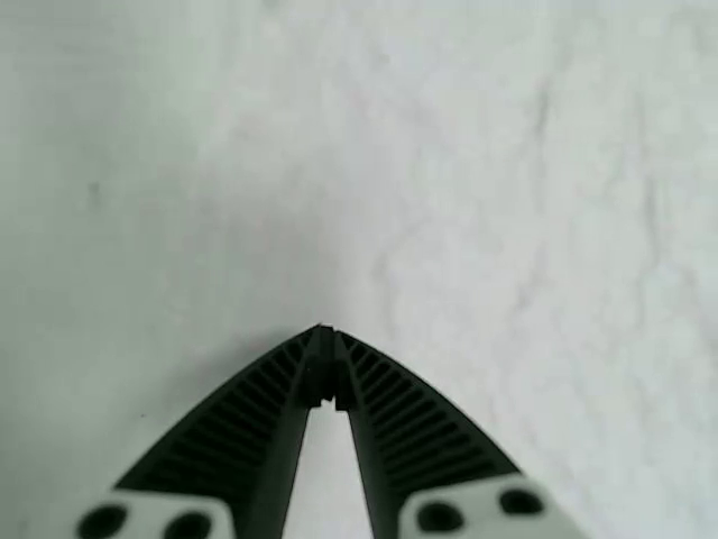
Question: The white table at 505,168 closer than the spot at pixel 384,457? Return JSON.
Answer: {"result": false}

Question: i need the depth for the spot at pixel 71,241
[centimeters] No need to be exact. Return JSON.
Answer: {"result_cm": 13}

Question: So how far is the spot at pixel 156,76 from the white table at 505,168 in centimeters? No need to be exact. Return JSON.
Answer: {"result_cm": 9}

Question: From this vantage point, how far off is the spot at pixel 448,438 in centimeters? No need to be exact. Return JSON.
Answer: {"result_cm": 9}

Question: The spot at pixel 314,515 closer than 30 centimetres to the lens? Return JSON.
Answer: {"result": true}

